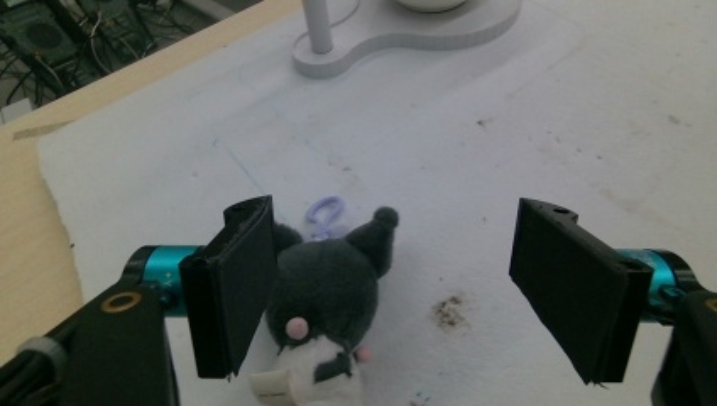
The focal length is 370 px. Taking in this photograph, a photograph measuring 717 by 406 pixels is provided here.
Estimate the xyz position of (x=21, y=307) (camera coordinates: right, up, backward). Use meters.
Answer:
(-0.235, -0.072, -0.254)

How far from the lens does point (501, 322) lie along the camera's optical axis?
0.213m

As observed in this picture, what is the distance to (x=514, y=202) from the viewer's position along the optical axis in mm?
254

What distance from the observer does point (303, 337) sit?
167mm

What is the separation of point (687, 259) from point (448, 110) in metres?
0.187

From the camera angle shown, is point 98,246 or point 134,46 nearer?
point 98,246

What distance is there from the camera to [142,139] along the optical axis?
1.030 ft

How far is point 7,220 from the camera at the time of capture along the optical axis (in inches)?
11.70

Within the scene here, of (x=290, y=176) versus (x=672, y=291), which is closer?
(x=672, y=291)

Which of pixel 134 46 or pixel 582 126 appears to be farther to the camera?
pixel 134 46

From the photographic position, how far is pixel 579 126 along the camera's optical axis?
285 mm

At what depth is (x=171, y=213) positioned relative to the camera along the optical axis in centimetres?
27.1

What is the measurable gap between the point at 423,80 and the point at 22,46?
137.5 centimetres

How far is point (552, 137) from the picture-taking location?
0.920 feet

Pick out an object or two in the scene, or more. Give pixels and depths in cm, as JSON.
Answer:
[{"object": "plush toy", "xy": [327, 293], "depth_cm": 17.7}]

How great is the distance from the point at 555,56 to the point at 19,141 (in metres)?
0.507

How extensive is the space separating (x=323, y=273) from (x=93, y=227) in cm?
20.0

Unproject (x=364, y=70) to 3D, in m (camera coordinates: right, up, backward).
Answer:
(0.005, 0.123, -0.339)
